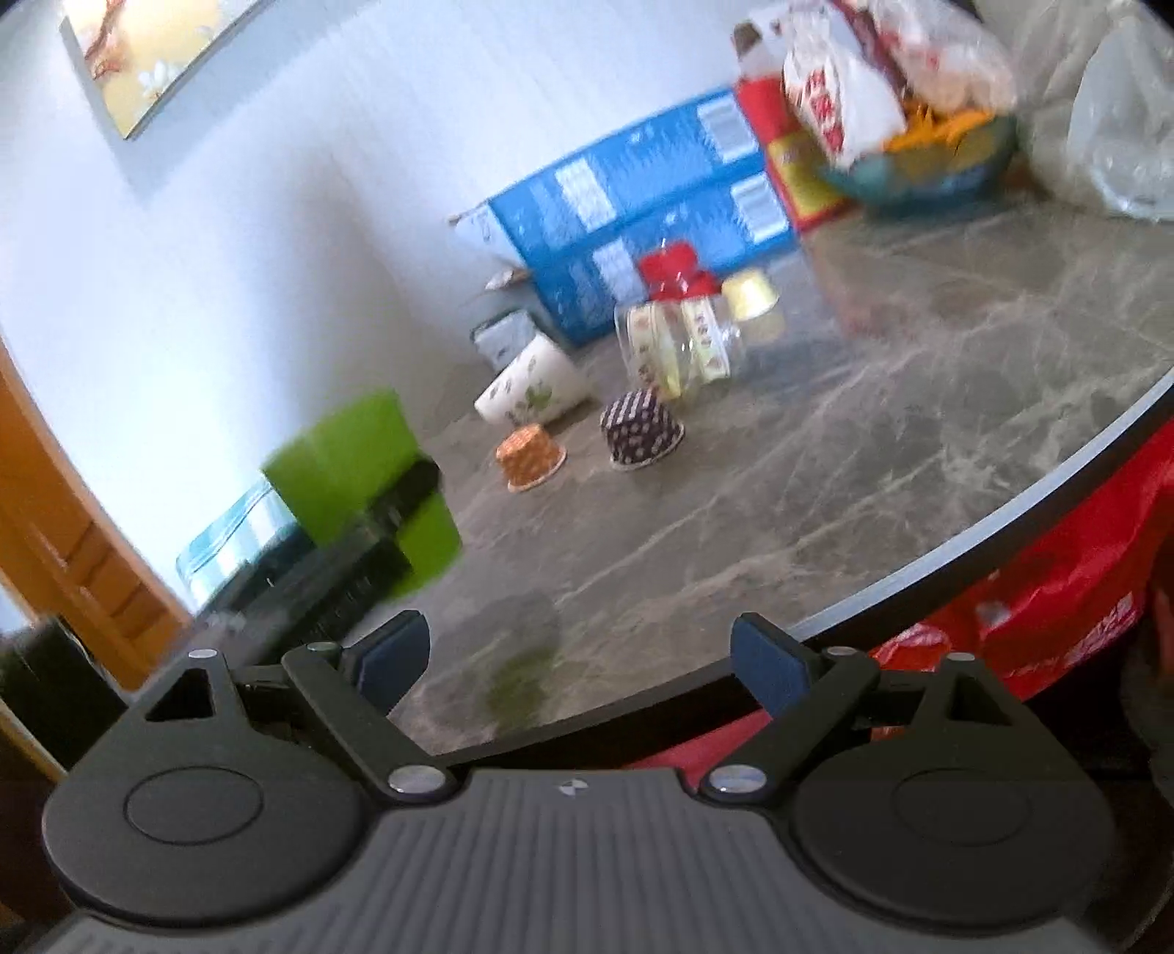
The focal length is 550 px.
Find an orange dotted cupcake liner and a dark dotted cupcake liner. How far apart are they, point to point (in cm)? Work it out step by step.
Orange dotted cupcake liner: pixel (529, 458), depth ≈ 35.9 cm
Dark dotted cupcake liner: pixel (640, 430), depth ≈ 29.9 cm
Gap across the image ≈ 6.8 cm
Depth gap = 35.9 − 29.9 = 6.0 cm
Total distance = √(gap across the image² + depth gap²) = √(6.8² + 6.0²) = 9.1 cm
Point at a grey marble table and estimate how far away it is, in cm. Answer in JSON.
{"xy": [843, 456], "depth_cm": 21.7}
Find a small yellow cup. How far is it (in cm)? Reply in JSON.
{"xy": [748, 293], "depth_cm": 40.4}
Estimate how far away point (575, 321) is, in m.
0.60
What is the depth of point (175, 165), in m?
0.64
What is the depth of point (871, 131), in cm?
36.9
